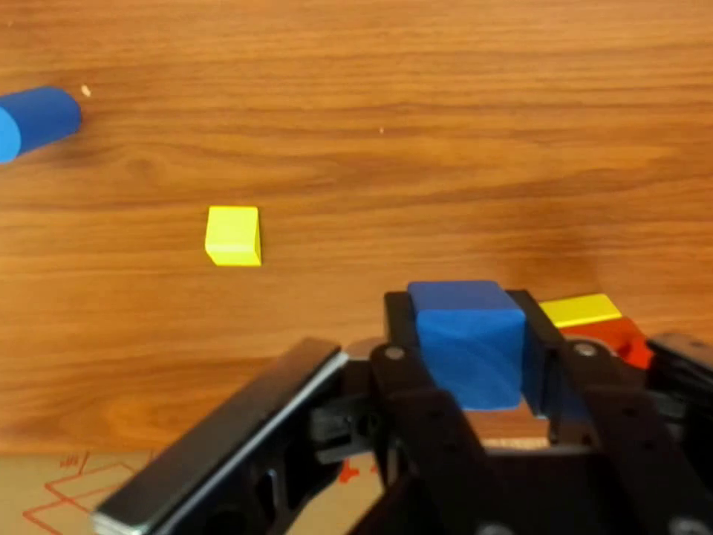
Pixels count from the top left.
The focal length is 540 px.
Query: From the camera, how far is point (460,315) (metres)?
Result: About 0.152 m
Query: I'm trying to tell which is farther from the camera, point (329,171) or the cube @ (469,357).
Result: Point (329,171)
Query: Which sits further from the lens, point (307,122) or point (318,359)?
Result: Point (307,122)
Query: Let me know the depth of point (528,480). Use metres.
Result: About 0.089 m
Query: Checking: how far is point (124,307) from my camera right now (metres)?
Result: About 0.376 m
